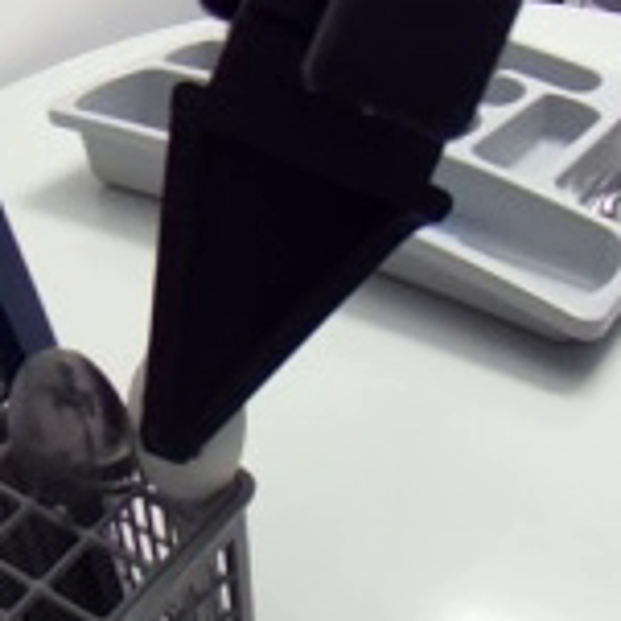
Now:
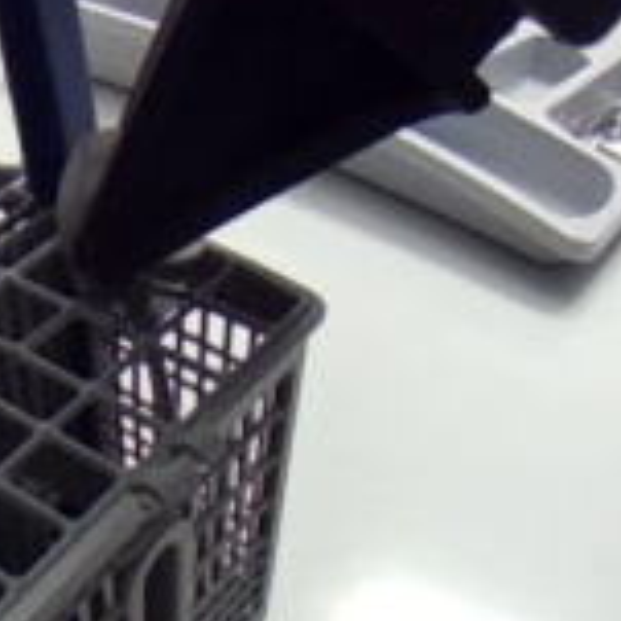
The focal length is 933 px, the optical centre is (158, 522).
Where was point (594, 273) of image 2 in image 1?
[608, 345]
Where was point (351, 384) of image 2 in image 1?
[382, 479]
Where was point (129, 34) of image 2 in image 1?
[150, 151]
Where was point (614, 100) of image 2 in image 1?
out of view
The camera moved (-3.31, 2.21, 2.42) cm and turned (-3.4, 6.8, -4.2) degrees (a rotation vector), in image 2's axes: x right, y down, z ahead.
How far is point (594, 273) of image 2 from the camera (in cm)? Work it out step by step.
In image 1: (608, 345)
Lens distortion: too large to triangulate
Estimated depth ~ 39.9 cm
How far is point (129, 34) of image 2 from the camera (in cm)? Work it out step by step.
In image 1: (150, 151)
Lens distortion: too large to triangulate
Estimated depth ~ 46.5 cm
